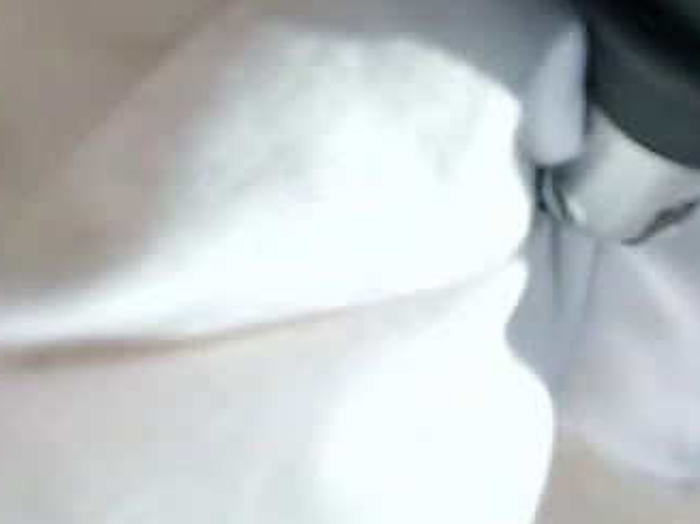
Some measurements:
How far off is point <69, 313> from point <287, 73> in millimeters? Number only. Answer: 40
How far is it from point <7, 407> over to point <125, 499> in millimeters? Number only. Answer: 19
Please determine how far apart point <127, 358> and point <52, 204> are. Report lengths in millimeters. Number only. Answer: 23
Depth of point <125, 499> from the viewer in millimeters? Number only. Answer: 91
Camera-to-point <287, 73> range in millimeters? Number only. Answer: 84
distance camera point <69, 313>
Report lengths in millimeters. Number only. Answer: 88
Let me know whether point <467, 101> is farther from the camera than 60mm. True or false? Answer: True.
